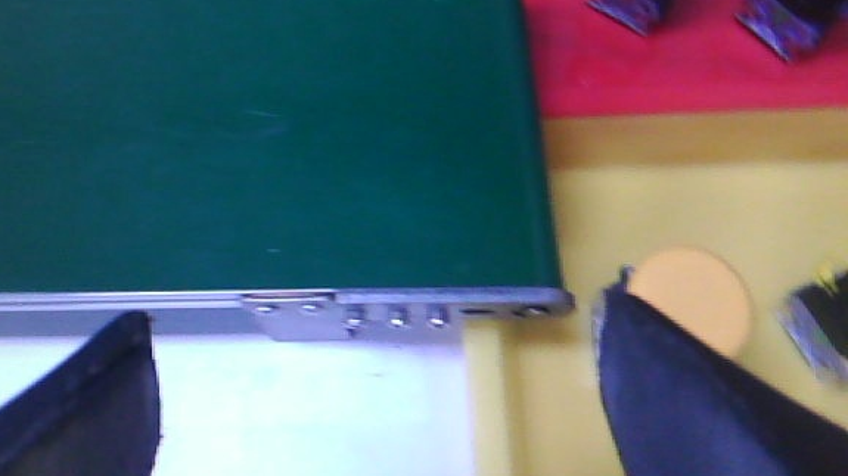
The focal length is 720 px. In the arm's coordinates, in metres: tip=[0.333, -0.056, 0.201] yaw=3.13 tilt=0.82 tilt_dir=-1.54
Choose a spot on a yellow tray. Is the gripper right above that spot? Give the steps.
Yellow tray: pixel (748, 186)
Going straight down, the gripper lands at: (412, 459)
Error right in the image ≈ 0.153 m
Error up in the image ≈ 0.110 m
Image right, in the arm's axes = (cos(yaw), sin(yaw)) = (cos(3.13), sin(3.13)) = (-1.000, 0.012)
Image up, in the arm's axes = (-sin(yaw), cos(yaw)) = (-0.012, -1.000)
Move = error right * image right + error up * image up = 0.153 * (-1.000, 0.012) + 0.110 * (-0.012, -1.000) = (-0.154, -0.108) m
Goal = tip + move = (0.333, -0.056) + (-0.154, -0.108) = (0.179, -0.164) m
Distance to move = sqrt((-0.154)^2 + (-0.108)^2) = 0.188 m
Lined up (within 0.02 m)? 0.188 >= 0.02, so no
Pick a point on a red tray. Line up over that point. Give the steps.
Red tray: pixel (702, 64)
Going straight down, the gripper lands at: (412, 459)
Error right in the image ≈ 0.145 m
Error up in the image ≈ 0.173 m
Image right, in the arm's axes = (cos(yaw), sin(yaw)) = (cos(3.13), sin(3.13)) = (-1.000, 0.012)
Image up, in the arm's axes = (-sin(yaw), cos(yaw)) = (-0.012, -1.000)
Move = error right * image right + error up * image up = 0.145 * (-1.000, 0.012) + 0.173 * (-0.012, -1.000) = (-0.147, -0.171) m
Goal = tip + move = (0.333, -0.056) + (-0.147, -0.171) = (0.186, -0.227) m
Distance to move = sqrt((-0.147)^2 + (-0.171)^2) = 0.225 m
Already lined up (within 0.02 m)? 0.225 >= 0.02, so no
